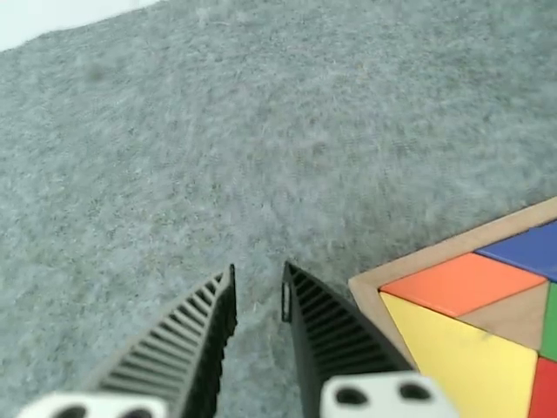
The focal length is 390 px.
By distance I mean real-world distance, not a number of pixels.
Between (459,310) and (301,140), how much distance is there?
111 mm

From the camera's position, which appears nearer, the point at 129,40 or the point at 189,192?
the point at 189,192

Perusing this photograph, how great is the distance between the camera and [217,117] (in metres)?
0.23

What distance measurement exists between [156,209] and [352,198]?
0.10 metres

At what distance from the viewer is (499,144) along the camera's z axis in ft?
0.64

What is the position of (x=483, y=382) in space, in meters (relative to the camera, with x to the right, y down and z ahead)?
(0.079, 0.066, 0.146)

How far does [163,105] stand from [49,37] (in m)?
0.12

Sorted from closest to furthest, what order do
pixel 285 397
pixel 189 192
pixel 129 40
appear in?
pixel 285 397, pixel 189 192, pixel 129 40

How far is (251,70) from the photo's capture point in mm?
245

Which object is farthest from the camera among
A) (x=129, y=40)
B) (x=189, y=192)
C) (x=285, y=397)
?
(x=129, y=40)

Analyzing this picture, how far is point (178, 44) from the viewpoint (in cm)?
26.7

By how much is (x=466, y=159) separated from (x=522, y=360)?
92mm

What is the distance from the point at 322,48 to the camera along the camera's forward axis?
0.792 ft

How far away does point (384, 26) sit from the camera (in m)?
0.24

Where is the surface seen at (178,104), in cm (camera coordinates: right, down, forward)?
(-5.5, -6.1, 24.2)

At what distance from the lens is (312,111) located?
221mm

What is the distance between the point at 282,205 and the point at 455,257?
8.2 cm

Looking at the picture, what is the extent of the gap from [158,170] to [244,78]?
7.7cm

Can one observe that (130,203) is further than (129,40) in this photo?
No

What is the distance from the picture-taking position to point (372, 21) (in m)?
0.24

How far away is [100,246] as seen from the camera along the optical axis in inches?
8.17

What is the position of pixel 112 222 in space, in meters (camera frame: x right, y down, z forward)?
(-0.084, 0.010, 0.213)
